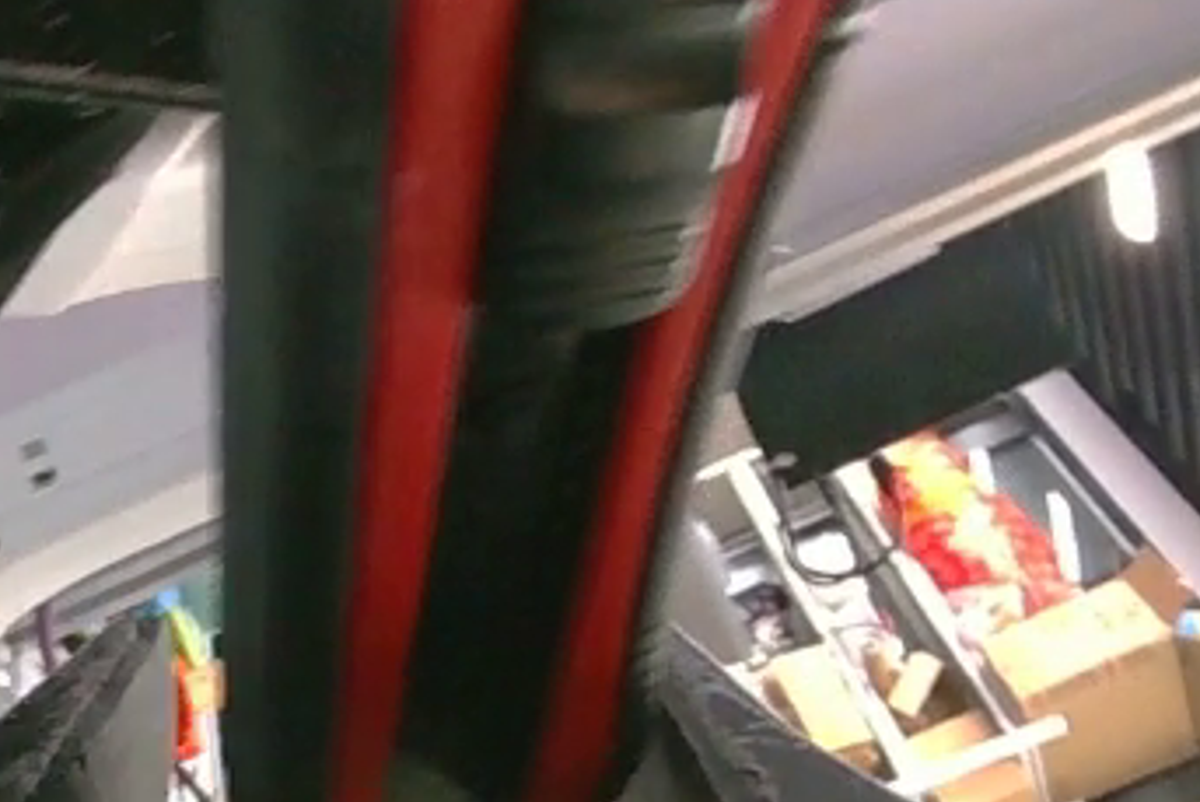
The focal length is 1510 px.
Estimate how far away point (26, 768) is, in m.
0.10
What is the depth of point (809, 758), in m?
0.10
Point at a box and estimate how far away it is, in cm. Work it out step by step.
Position in the image: (1086, 663)
Edges: (1060, 606), (1138, 779)
Size in the image = sqrt((1138 - 1060)^2 + (779 - 606)^2) = 190 px
Actual size ≈ 53.2 cm
Depth = focal length * actual size / size in the image = 1510 * 53.2 / 190 = 422.8 cm
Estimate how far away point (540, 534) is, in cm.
9.3
